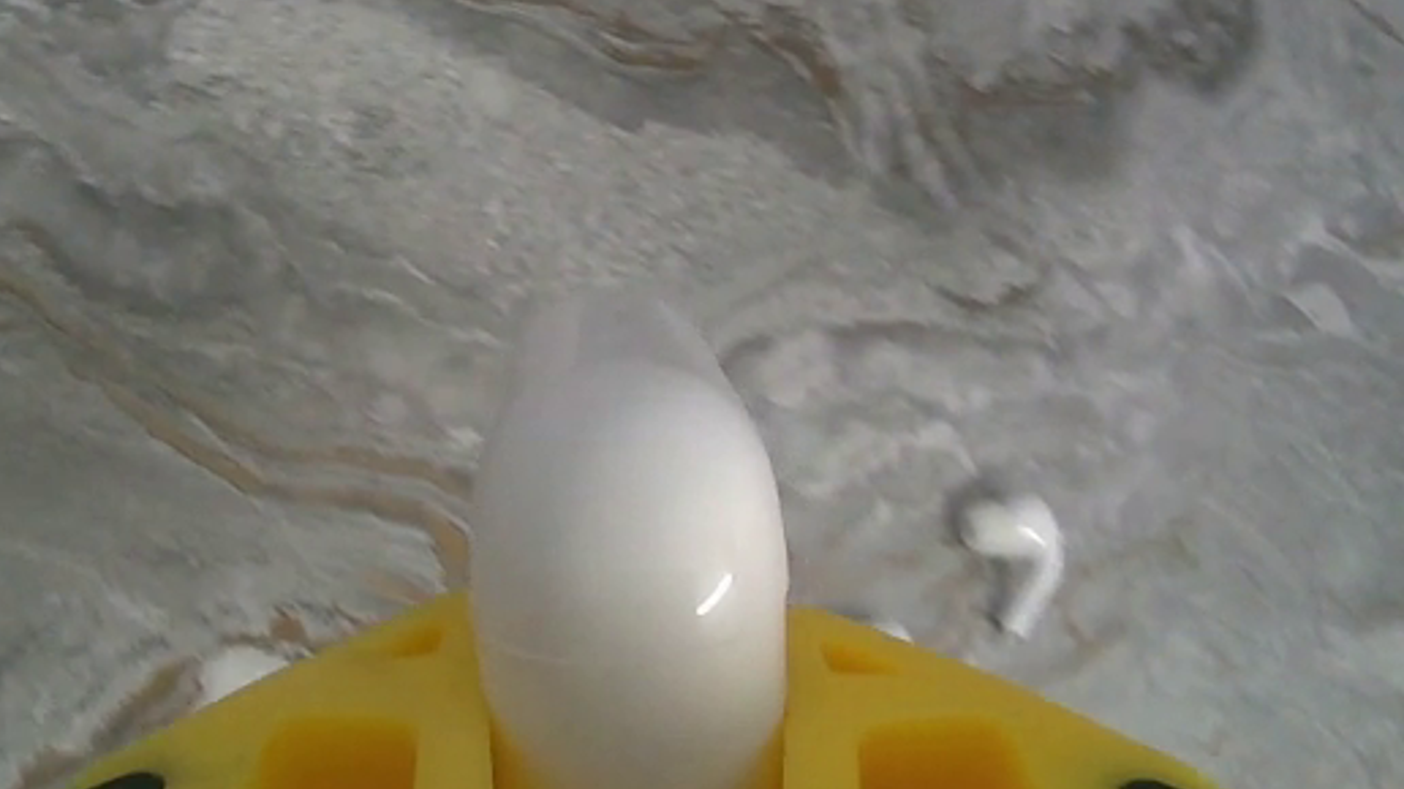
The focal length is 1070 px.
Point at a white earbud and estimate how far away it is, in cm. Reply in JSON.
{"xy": [1018, 531], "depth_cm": 24.5}
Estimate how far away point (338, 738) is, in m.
0.069
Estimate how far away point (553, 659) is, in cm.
6.4
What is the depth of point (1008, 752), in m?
0.067
